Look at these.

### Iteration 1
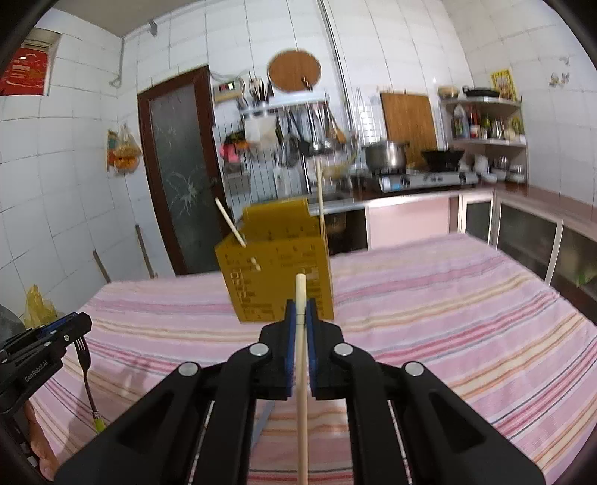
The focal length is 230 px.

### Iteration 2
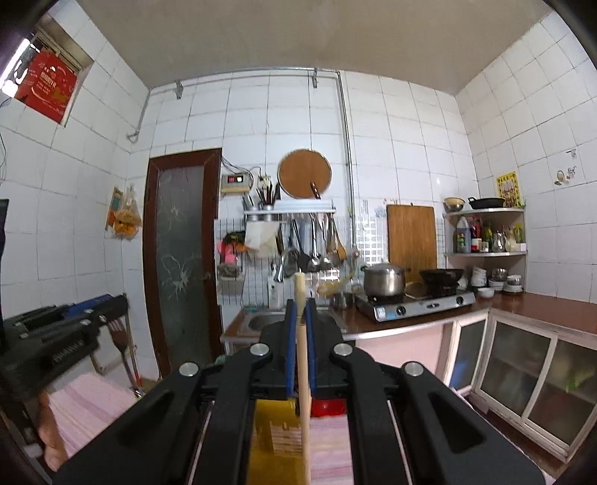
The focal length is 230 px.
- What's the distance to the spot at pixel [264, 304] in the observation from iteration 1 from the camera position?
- 0.32 m.
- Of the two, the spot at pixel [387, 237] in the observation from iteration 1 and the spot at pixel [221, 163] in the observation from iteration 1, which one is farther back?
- The spot at pixel [221, 163] in the observation from iteration 1.
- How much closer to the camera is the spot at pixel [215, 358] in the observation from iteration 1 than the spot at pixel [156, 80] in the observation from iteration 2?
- 1.12 m.
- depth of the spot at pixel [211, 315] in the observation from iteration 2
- 1.51 m.
